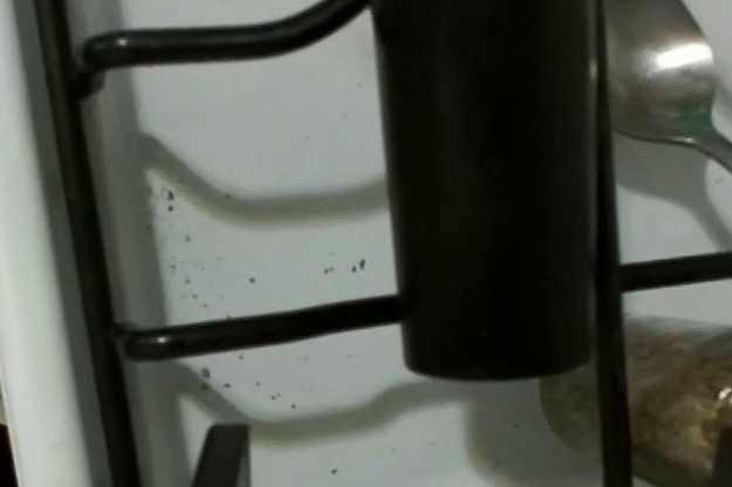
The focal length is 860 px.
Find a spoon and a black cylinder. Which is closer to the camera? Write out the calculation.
Spoon: at (661, 63), depth ≈ 21.7 cm
Black cylinder: at (483, 11), depth ≈ 14.4 cm
Depths: 14.4 < 21.7
Closer to the camera: black cylinder
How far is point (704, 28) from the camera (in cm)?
24.4
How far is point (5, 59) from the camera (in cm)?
18.7
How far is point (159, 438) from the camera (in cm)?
22.6
